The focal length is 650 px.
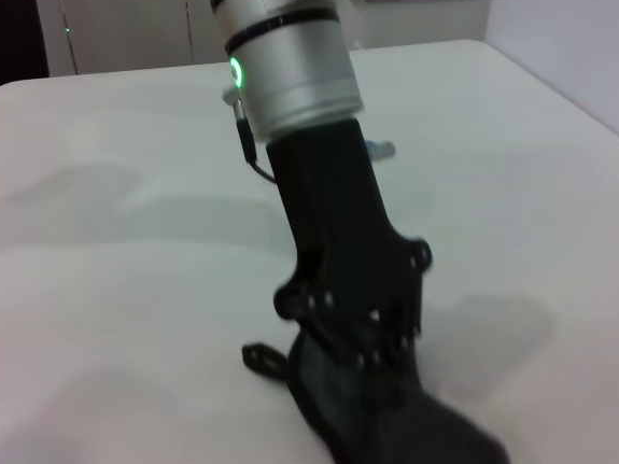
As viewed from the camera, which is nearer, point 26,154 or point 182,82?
point 26,154

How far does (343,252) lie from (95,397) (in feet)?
0.576

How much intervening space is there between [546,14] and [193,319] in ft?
1.757

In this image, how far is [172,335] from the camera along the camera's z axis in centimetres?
41.3

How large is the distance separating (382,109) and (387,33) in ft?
1.978

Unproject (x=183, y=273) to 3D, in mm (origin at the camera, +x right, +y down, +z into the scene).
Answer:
(-89, 30, 460)

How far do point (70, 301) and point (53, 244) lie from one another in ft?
0.219

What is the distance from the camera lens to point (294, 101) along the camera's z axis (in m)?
0.300

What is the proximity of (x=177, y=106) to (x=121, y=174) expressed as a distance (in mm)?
135

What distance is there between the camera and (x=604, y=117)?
26.00 inches

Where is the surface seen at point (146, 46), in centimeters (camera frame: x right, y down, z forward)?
(-42.7, -48.8, 172.0)

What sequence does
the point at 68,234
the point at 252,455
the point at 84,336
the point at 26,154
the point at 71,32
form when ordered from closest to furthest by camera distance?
the point at 252,455
the point at 84,336
the point at 68,234
the point at 26,154
the point at 71,32

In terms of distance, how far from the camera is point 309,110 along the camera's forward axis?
11.83 inches

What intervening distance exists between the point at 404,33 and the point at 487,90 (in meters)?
0.472

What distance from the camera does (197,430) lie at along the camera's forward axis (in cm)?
35.8

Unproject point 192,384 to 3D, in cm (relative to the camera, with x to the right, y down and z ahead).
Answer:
(-6.9, 8.9, 38.2)

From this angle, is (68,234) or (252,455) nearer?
(252,455)

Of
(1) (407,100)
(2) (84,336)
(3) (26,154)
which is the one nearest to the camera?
(2) (84,336)

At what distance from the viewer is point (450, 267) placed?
18.78 inches

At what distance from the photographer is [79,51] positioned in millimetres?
1696

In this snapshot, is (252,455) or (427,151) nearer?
(252,455)

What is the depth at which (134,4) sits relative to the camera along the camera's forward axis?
1.648 metres

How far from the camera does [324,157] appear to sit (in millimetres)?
306
